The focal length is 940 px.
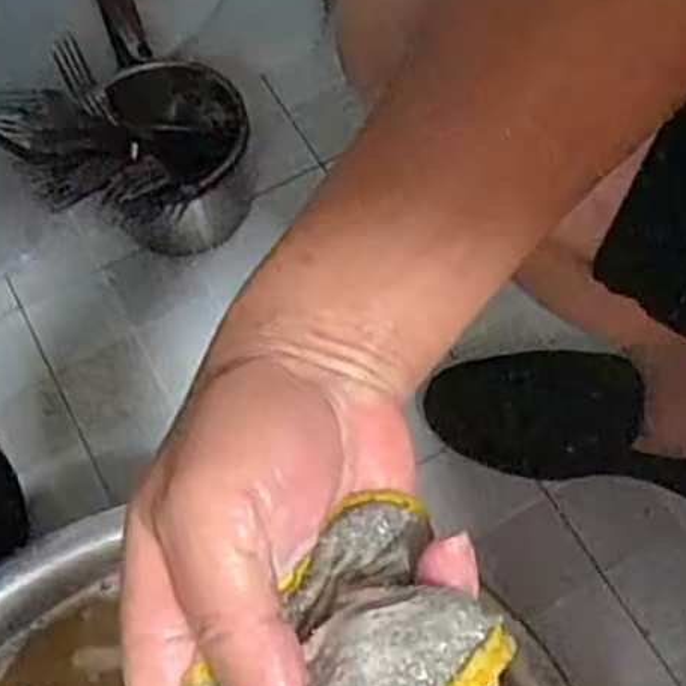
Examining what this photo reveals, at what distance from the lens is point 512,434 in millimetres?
730

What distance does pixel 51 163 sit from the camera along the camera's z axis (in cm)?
72.9

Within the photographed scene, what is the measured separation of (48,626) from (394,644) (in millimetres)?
434

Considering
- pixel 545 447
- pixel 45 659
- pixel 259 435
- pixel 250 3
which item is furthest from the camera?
pixel 250 3

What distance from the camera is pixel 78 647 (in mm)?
592

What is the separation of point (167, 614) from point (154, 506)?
30 millimetres

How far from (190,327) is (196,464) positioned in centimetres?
59.4

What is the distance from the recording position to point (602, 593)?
700 mm

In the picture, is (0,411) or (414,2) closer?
(0,411)

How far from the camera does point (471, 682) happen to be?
0.757 ft

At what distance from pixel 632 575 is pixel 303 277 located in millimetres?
513

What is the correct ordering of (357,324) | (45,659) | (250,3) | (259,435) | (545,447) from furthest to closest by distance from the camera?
(250,3), (545,447), (45,659), (357,324), (259,435)

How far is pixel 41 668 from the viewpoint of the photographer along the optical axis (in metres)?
0.586

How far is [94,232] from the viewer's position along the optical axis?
0.835 m

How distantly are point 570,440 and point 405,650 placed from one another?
525mm

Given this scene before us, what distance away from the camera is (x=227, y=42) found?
0.873m

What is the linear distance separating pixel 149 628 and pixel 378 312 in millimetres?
114

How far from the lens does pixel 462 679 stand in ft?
0.755

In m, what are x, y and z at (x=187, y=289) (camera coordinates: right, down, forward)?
(-0.141, -0.048, 0.864)

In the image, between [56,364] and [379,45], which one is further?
[379,45]

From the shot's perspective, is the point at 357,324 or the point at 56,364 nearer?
the point at 357,324

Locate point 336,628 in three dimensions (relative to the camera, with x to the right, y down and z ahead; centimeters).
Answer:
(-0.2, 7.3, 23.8)

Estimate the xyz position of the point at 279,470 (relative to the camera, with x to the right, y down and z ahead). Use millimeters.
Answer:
(-17, 33, 247)
